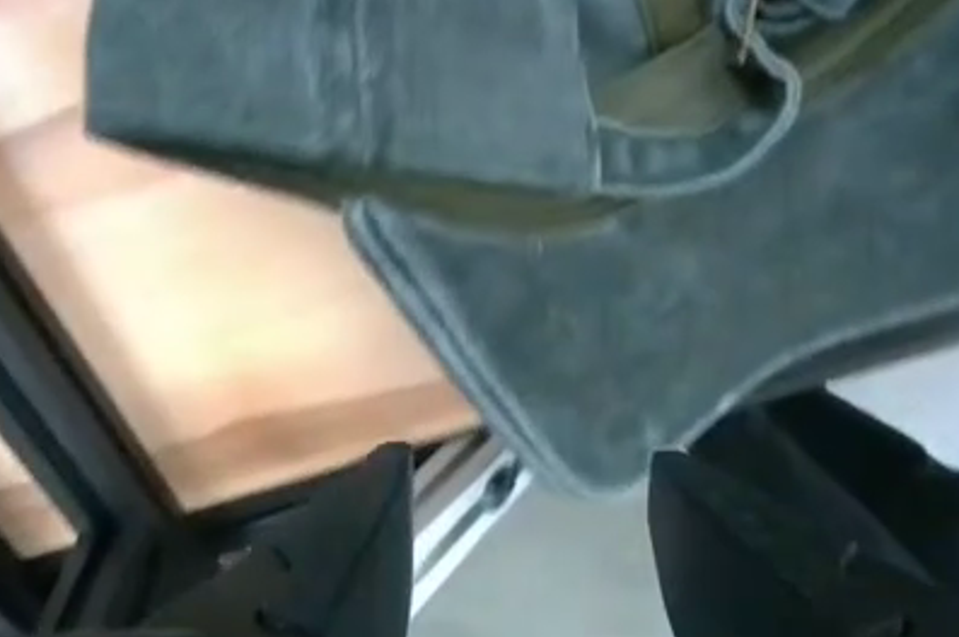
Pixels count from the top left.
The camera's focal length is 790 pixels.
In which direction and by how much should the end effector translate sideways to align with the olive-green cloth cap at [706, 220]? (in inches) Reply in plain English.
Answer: The lateral move that lines the hand up with the olive-green cloth cap at [706, 220] is 1.6 inches right.
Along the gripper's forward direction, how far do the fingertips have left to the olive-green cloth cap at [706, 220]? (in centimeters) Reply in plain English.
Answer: The axial distance from the jaws to the olive-green cloth cap at [706, 220] is 6.9 centimeters.
